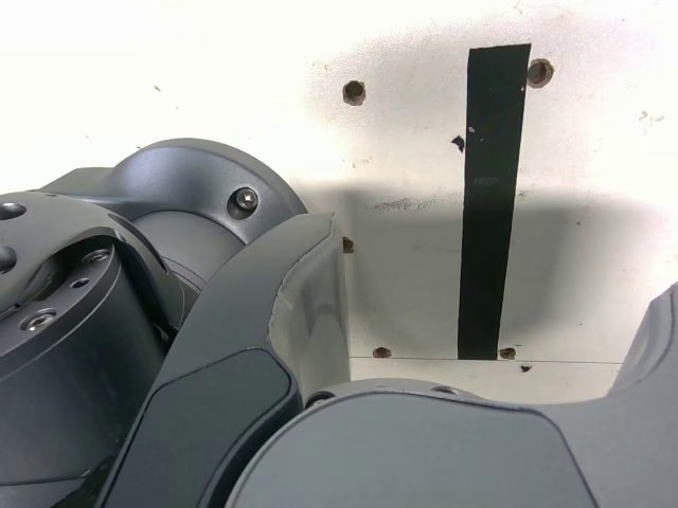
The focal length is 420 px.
true width of the black strip:
1.9 centimetres
depth of the black strip:
14.1 centimetres
